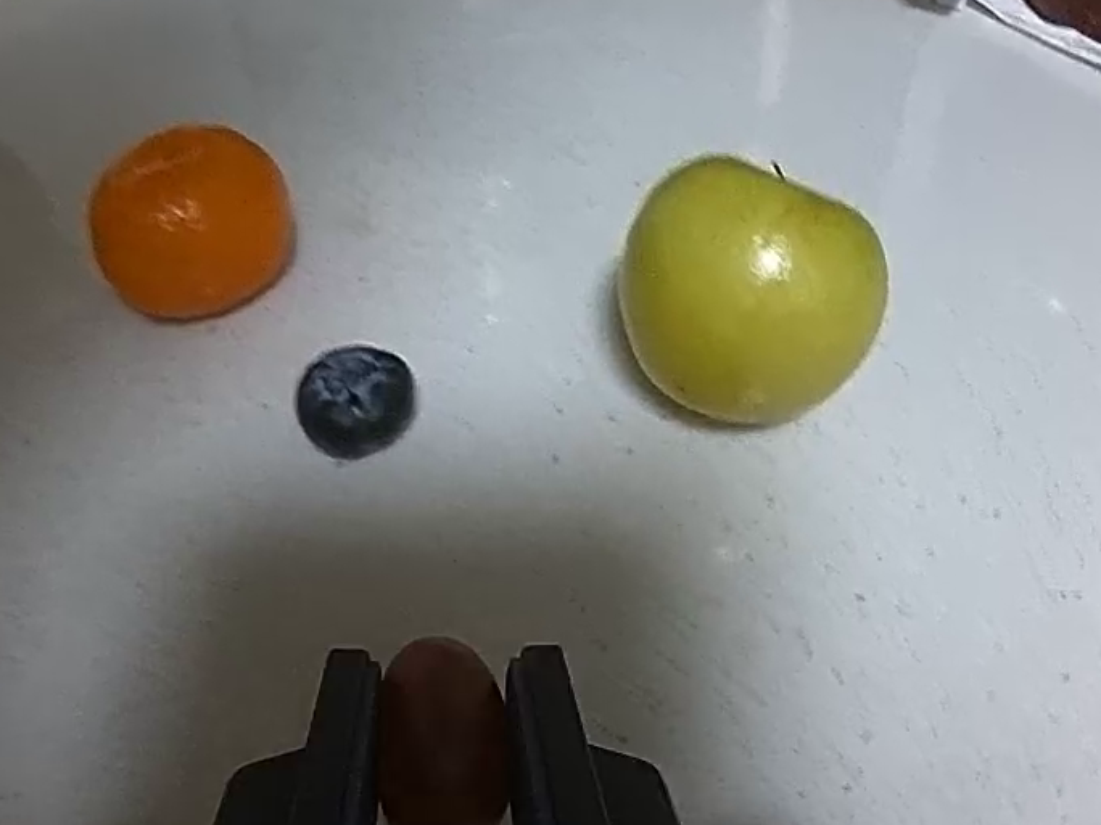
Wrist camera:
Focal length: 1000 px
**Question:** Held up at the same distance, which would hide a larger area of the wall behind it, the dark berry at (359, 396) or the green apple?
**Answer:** The green apple

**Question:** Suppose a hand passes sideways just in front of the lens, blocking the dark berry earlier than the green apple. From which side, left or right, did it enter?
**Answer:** Left

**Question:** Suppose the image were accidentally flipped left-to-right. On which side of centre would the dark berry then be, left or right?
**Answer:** Right

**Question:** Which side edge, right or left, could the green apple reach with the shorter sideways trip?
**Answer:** Right

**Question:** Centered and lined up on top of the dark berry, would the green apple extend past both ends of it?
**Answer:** Yes

